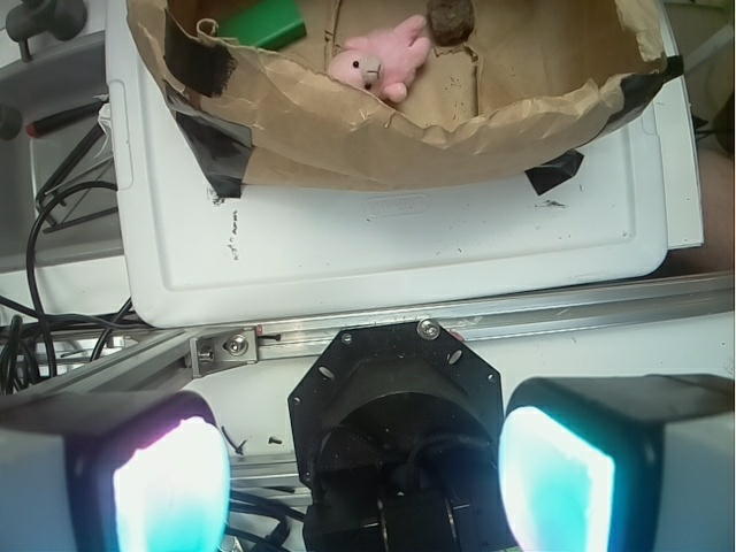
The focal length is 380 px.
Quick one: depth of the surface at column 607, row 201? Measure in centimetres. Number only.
27.5
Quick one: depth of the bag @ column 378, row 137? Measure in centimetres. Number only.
15.7
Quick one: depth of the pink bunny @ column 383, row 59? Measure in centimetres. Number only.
24.9
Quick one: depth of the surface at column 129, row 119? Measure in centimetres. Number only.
28.9
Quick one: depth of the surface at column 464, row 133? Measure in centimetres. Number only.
15.1
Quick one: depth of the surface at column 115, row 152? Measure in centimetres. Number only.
29.0
